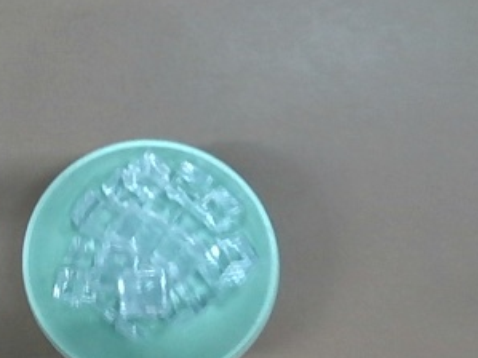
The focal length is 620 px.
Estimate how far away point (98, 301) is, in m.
0.349
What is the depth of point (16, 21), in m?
0.346
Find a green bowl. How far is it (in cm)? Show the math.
Location: (197, 347)
Endpoints: (23, 265), (278, 265)
Size in the image = 278 - 23 = 255 px
Actual size ≈ 13.3 cm
Depth = focal length · actual size / size in the image = 620 · 13.3 / 255 = 32.3 cm
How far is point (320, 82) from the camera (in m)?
0.353
